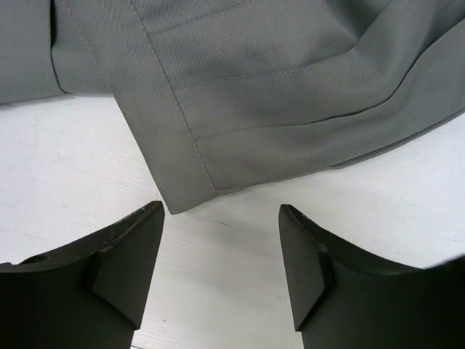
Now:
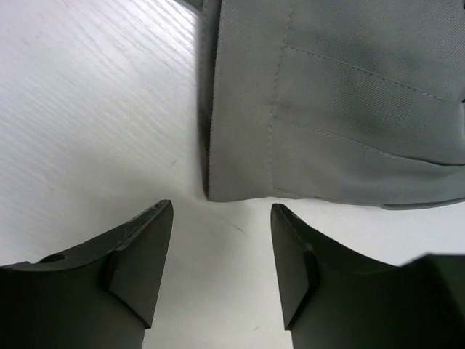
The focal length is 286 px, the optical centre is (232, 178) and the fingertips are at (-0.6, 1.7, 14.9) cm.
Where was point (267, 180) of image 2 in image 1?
[209, 186]
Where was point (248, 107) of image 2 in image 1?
[170, 143]
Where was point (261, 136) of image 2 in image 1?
[191, 156]
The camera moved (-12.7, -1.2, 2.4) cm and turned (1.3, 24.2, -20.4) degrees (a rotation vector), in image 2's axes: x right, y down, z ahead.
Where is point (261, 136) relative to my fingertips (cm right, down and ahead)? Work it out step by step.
Same point in image 1: (191, 156)
Lens distortion: small
Without the rotation = (191, 156) rotated by (-1.3, -24.2, 20.4) degrees = (66, 121)
Disparity in x = 66 - 261 = -195 px
Pixels from centre = 66 - 232 = -166 px
Depth = (focal length * move right - pixels from centre * move ahead) / disparity = (286 * (-12.7) - (-166) * 2.4) / (-195) = (-3632.2 - (-398.4)) / (-195) = -3233.8 / (-195) = 16.6 cm
Right of the camera = (x - centre x) * depth / focal length = (261 - 232) * 16.6 / 286 = 1.7 cm
Down from the camera = (y - centre y) * depth / focal length = (136 - 178) * 16.6 / 286 = -2.4 cm
Offset = (right, down, depth) - fingertips = (1.7, -2.4, 16.6) - (-0.6, 1.7, 14.9) = (2.3, -4.1, 1.7) cm
Between the fingers? no
